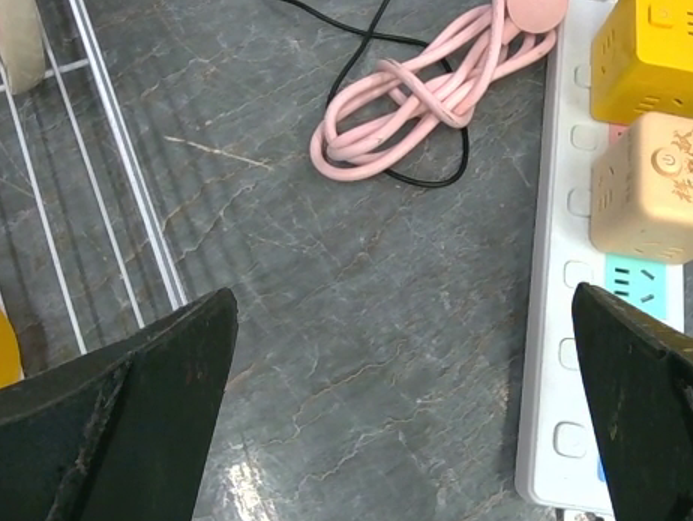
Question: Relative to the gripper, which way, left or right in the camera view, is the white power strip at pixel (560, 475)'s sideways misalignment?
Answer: right

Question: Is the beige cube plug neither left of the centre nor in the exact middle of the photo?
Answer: yes

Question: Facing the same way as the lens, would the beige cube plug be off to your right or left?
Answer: right

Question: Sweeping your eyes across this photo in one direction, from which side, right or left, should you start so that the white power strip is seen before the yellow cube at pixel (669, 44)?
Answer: left

